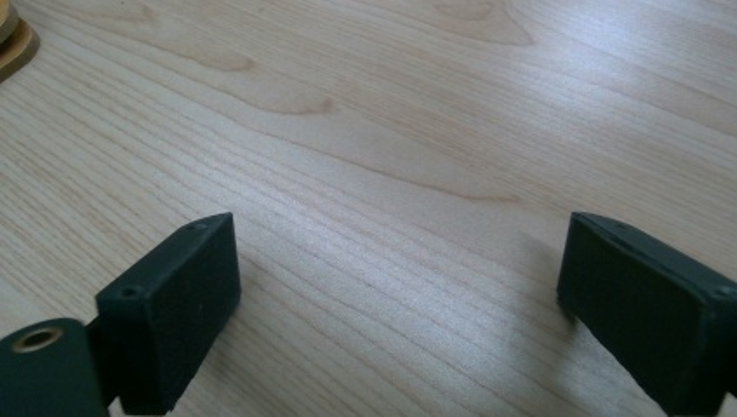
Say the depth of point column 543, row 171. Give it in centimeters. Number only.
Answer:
11.4
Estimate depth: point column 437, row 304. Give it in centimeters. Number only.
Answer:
9.8
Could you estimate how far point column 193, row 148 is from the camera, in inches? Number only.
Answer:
4.7
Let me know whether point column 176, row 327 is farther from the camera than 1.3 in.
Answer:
yes
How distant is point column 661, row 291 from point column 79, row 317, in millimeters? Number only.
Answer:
130
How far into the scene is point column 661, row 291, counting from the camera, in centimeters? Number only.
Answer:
6.2
